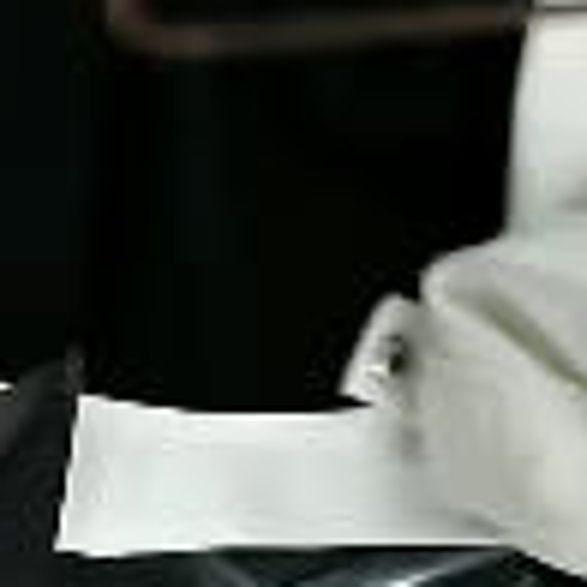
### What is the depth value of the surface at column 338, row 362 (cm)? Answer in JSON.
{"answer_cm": 38.6}

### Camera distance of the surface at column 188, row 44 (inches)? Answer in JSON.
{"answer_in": 14.0}

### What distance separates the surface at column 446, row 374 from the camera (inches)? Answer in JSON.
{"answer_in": 15.2}

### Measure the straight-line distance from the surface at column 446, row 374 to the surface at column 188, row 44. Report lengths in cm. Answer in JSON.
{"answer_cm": 11.1}

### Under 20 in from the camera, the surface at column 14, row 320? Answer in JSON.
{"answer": true}

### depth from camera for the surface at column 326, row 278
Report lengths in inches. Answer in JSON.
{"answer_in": 15.0}

